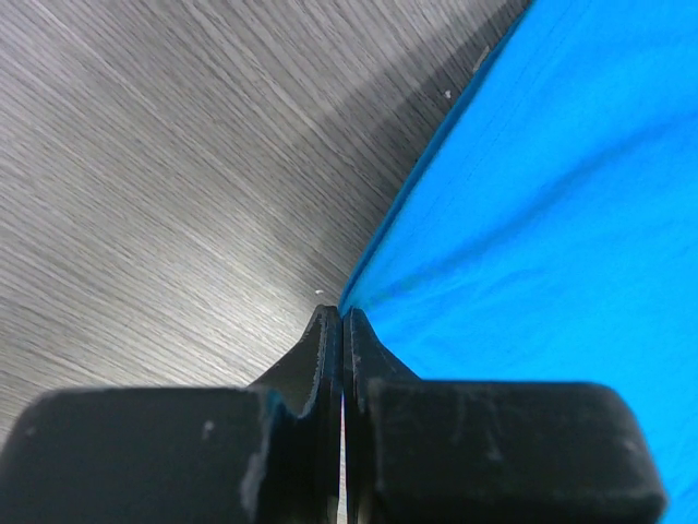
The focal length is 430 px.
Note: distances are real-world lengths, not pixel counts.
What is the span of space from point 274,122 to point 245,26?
3.3 centimetres

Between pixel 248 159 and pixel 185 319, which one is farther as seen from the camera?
pixel 185 319

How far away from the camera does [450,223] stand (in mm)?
172

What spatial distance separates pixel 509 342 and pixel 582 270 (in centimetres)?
5.1

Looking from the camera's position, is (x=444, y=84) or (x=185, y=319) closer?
(x=444, y=84)

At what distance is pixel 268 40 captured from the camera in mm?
149

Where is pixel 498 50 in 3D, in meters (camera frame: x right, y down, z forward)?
(0.056, -0.081, 0.161)

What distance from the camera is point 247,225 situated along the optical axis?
178 millimetres

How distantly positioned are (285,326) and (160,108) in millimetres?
108

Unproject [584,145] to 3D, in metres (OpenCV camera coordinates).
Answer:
(0.097, -0.049, 0.177)

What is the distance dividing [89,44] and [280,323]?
13.0 cm

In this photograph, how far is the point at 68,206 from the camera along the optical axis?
0.16 m

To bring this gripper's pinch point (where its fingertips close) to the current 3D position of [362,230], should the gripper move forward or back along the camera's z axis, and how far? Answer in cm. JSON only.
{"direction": "forward", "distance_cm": 4.2}

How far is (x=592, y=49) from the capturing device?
162 millimetres

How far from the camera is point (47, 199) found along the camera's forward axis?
15.5 centimetres

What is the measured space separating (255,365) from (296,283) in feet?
0.16

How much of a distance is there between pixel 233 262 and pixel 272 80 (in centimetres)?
7.5

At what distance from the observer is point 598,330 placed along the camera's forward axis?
23.9 centimetres

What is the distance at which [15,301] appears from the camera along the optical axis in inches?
6.67

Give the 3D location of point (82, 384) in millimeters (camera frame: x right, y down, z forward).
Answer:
(-123, 55, 194)

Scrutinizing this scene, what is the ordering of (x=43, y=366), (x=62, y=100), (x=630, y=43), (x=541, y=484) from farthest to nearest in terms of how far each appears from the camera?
(x=43, y=366)
(x=630, y=43)
(x=62, y=100)
(x=541, y=484)

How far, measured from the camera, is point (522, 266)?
0.639ft

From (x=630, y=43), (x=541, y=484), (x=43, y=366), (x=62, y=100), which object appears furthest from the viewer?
(x=43, y=366)

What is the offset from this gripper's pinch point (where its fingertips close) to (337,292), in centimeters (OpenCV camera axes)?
(-0.3, -0.5, 5.4)

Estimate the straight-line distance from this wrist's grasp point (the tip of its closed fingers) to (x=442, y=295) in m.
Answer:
0.06

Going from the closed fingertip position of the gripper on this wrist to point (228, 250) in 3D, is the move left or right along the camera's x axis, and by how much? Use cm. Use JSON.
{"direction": "left", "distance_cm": 4.8}

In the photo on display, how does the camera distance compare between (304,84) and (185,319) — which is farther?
(185,319)
